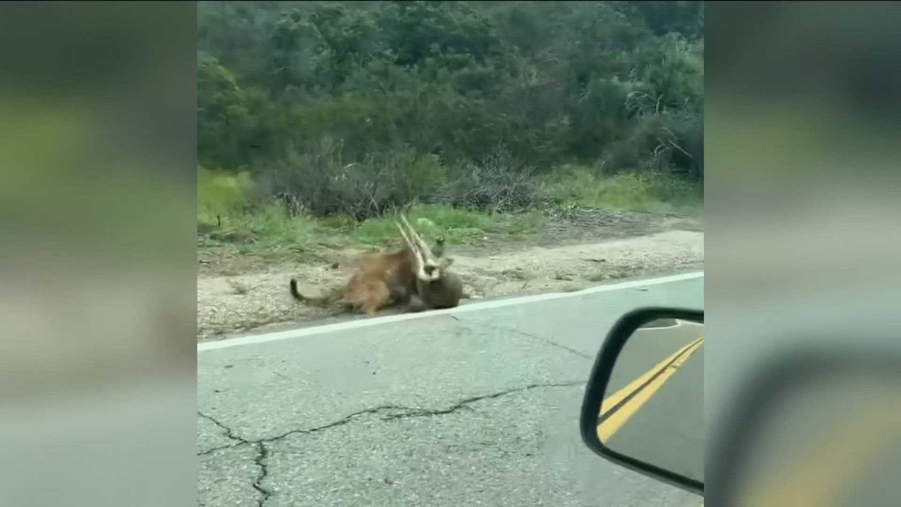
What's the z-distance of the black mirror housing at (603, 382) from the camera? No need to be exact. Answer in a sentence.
Relative to the camera, the black mirror housing at (603, 382) sits at a depth of 102 centimeters.
